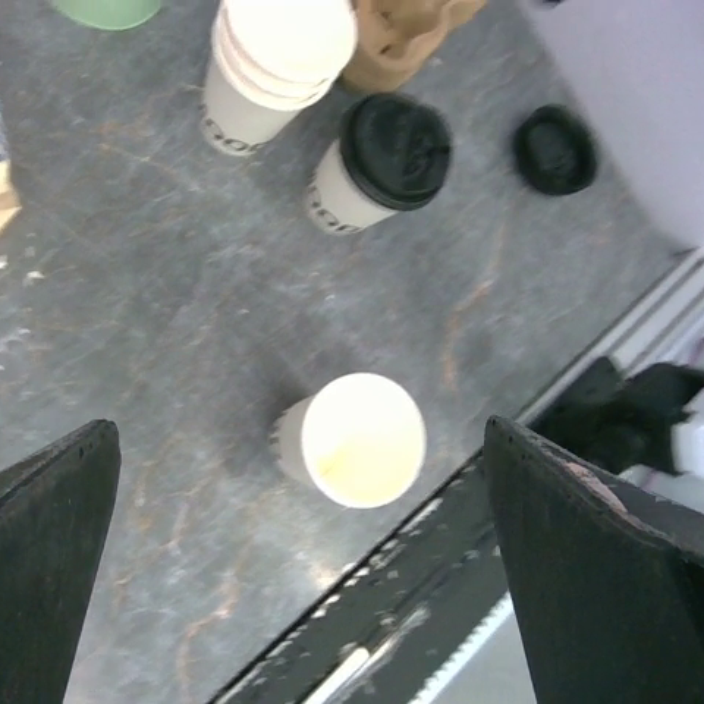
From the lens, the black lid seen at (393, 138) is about four hundred fifty-two millimetres away.
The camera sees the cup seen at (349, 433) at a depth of four hundred fifty-four millimetres.
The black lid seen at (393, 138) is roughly eighty-three millimetres across.
